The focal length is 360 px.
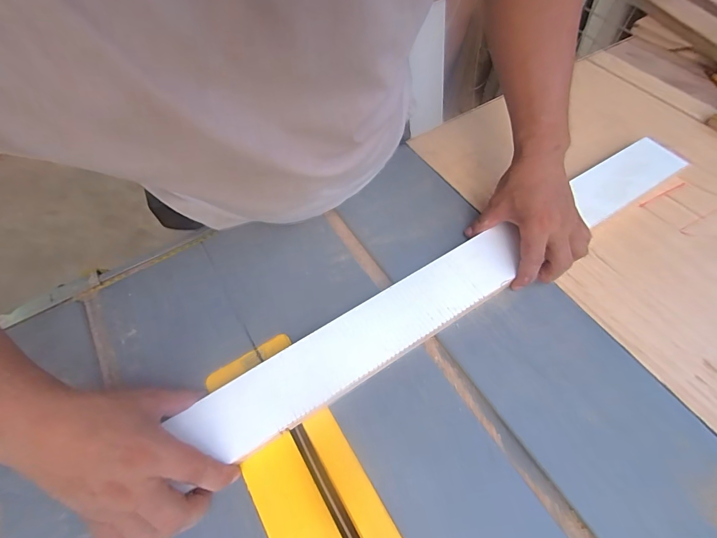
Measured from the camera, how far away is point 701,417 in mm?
341

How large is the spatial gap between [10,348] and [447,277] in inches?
15.70

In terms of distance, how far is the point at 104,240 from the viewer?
1307mm

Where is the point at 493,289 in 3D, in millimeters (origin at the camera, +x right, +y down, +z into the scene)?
(150, 22, 403)

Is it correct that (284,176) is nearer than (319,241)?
Yes

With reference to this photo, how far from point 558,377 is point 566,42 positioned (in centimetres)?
33.8

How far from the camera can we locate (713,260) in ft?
1.426

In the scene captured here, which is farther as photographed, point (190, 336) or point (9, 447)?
point (190, 336)

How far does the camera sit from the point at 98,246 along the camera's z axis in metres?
1.283

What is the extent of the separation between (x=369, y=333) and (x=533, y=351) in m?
0.172

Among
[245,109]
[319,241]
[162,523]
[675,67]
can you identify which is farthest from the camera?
[675,67]

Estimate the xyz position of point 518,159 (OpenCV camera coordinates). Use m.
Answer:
(0.176, -0.121, 0.403)

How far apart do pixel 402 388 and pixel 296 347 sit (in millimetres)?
113

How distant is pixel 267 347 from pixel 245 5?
30.3 centimetres

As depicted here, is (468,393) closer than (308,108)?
No

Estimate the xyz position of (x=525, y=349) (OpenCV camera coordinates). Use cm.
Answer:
(17.4, 8.4, 38.0)

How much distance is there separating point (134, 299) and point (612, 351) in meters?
0.531

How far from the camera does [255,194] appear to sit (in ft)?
1.109

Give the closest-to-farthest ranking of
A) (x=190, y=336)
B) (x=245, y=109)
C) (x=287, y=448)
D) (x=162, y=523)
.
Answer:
(x=245, y=109), (x=162, y=523), (x=287, y=448), (x=190, y=336)

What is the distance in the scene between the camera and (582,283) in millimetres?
422

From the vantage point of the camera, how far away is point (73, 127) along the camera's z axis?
233 millimetres

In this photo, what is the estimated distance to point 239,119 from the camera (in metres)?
0.246

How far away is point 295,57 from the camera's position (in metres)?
0.225
